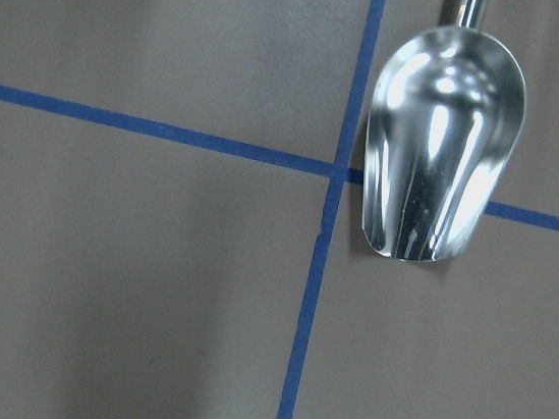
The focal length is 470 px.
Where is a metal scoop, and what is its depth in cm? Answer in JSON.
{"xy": [446, 115], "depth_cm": 29.0}
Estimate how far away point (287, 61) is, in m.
0.323
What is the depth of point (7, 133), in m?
0.305
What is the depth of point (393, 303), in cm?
31.9
